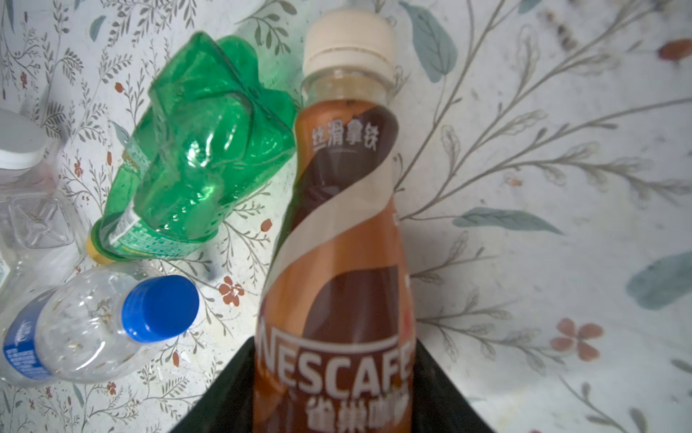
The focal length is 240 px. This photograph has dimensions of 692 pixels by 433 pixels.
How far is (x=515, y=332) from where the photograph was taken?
0.314 ft

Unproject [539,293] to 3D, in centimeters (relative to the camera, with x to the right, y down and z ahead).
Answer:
(7.7, 2.9, 9.2)

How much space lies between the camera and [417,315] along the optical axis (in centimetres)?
10.9

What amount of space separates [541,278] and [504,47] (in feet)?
0.27

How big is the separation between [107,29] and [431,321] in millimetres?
278

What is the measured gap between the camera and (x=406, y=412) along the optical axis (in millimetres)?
66

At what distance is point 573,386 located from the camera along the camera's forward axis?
90mm

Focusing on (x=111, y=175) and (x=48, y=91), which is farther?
(x=48, y=91)

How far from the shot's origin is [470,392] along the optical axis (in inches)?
4.08

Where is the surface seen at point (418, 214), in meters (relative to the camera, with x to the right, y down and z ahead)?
(0.036, 0.001, 0.106)

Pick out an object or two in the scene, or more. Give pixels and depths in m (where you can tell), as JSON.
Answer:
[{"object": "coffee bottle", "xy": [338, 210]}, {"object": "mat", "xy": [524, 262], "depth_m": 0.093}]

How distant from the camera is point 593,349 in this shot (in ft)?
0.29

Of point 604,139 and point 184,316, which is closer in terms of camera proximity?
point 604,139

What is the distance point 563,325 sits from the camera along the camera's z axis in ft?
0.29

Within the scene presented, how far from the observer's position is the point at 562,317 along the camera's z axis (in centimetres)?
9.0

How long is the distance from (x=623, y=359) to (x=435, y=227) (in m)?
0.07

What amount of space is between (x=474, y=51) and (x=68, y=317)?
0.22 meters

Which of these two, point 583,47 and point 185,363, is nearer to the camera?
point 583,47
